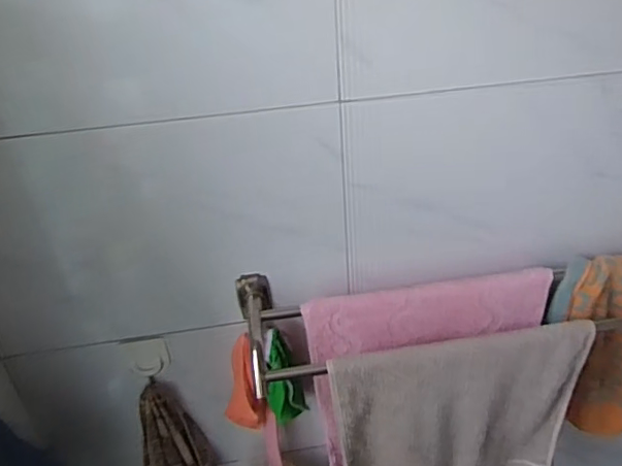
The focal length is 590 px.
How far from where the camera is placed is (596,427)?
0.96 metres

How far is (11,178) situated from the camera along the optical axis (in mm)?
790

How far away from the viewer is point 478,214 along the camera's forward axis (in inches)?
31.37

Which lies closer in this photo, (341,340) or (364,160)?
(364,160)

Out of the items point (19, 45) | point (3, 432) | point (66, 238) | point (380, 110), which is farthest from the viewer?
point (66, 238)

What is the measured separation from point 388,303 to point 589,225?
299 millimetres

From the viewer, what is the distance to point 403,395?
76.1cm

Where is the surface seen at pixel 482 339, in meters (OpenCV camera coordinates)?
(0.217, 0.135, 0.733)

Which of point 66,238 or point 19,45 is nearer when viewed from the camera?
point 19,45

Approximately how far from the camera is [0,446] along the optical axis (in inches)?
30.07

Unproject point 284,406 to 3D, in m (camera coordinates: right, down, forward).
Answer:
(-0.038, 0.248, 0.839)

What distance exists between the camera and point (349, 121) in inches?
26.44

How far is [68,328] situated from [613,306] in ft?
2.62

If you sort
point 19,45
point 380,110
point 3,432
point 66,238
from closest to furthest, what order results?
point 19,45 → point 380,110 → point 3,432 → point 66,238

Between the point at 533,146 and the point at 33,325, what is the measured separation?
733 mm

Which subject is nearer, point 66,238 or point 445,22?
point 445,22

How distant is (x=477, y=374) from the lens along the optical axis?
0.75 m

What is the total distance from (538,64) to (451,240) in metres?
0.27

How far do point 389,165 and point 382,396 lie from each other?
0.978 feet

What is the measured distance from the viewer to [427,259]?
2.707ft

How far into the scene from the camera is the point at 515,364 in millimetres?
754

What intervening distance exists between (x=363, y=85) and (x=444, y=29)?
0.339 feet

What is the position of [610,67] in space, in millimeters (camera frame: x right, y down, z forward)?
(320, -177, 614)
